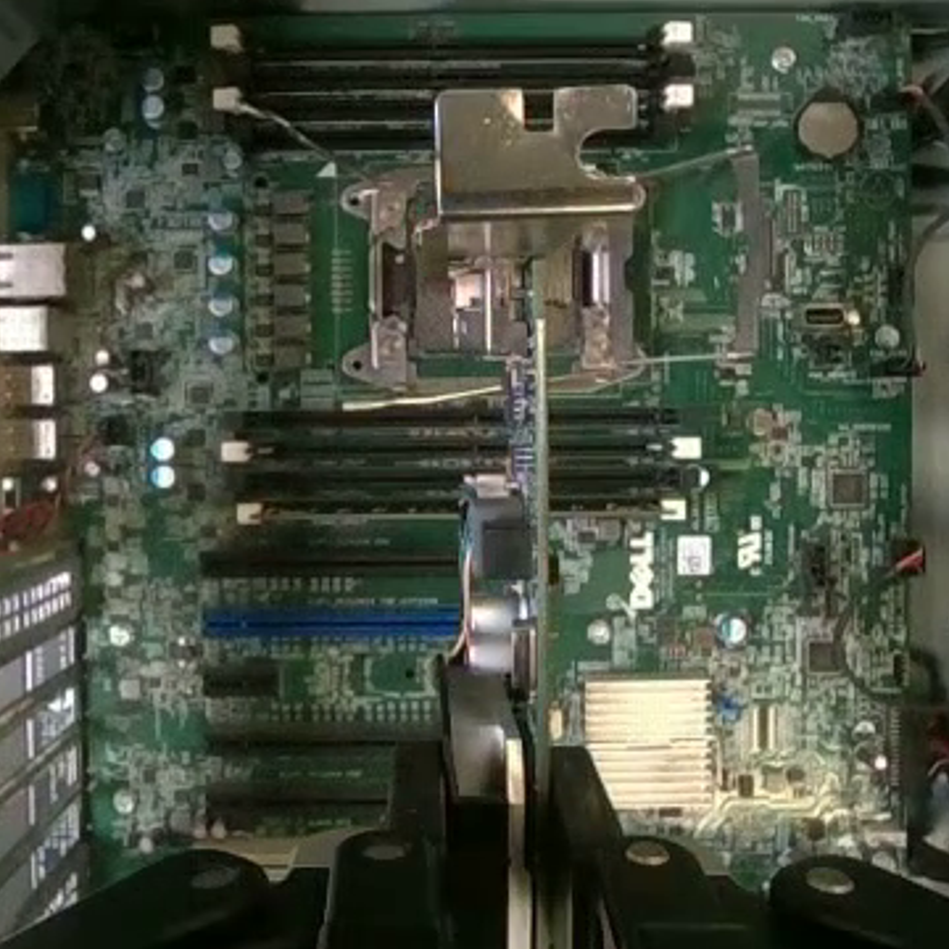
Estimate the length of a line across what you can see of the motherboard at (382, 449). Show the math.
Physical size ≈ 29.3 cm
Opposite edges: (30, 449), (908, 449)
Size in the image = 908 − 30 = 878 px
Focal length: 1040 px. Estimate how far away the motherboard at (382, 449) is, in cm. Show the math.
Distance from the camera = focal length × physical size / size in the image = 1040 × 29.3 / 878 = 34.7 cm
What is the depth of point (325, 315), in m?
0.352
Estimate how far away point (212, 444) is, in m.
0.354
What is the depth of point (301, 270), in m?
0.346
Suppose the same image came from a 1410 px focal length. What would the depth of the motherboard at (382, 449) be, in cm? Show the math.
Distance from the camera = focal length × physical size / size in the image = 1410 × 29.3 / 878 = 47.1 cm
